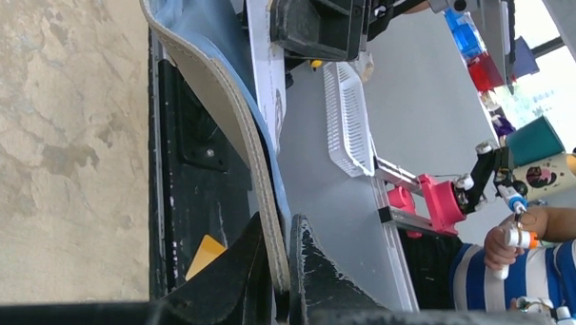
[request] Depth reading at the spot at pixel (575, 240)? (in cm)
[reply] 96.3
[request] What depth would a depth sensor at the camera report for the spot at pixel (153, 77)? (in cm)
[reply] 45.7
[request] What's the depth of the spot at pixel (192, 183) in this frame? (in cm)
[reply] 43.7
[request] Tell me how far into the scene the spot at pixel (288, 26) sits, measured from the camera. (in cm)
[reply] 15.2
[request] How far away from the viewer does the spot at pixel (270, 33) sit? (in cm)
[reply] 15.0
